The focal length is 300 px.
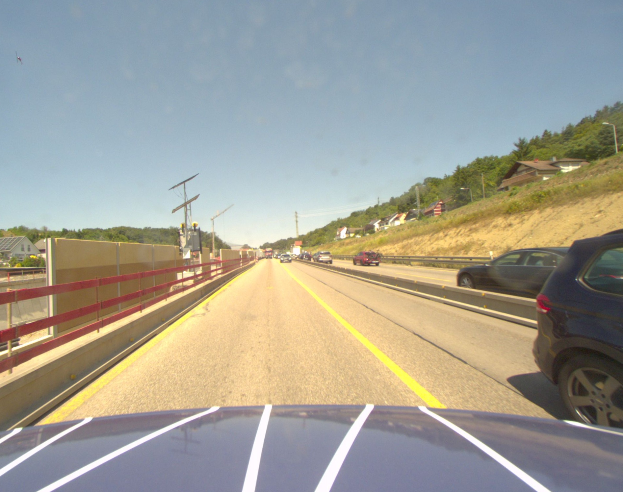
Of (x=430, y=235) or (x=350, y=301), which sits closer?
(x=350, y=301)

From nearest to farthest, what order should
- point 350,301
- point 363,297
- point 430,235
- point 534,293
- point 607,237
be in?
point 534,293, point 350,301, point 363,297, point 607,237, point 430,235

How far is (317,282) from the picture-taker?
16.1 metres

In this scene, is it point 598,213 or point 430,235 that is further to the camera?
point 430,235

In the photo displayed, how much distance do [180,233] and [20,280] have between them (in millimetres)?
29900

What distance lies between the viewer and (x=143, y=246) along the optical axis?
18616 millimetres

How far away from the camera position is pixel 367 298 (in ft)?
34.5

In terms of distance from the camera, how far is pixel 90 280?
41.4 ft

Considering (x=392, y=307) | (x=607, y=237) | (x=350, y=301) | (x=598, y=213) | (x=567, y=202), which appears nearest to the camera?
(x=392, y=307)

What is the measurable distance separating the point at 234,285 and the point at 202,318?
7.95 meters

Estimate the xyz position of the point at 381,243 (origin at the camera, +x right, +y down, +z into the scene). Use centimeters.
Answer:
(1155, -40, 5439)

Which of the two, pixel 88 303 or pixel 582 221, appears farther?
pixel 582 221

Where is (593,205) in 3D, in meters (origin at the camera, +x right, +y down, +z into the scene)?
(18.49, -2.63, 23.14)

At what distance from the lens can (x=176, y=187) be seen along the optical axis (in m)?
16.7

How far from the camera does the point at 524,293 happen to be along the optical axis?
3322 millimetres

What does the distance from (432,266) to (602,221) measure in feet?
31.5

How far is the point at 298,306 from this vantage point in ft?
29.8

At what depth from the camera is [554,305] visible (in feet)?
10.8

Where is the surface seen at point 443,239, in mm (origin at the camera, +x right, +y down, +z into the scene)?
(14256, -692, 36081)

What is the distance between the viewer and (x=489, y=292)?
3.63 m

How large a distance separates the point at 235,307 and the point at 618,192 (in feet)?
86.9

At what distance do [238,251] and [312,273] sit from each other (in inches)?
2189

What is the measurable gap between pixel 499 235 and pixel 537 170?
57.2 metres
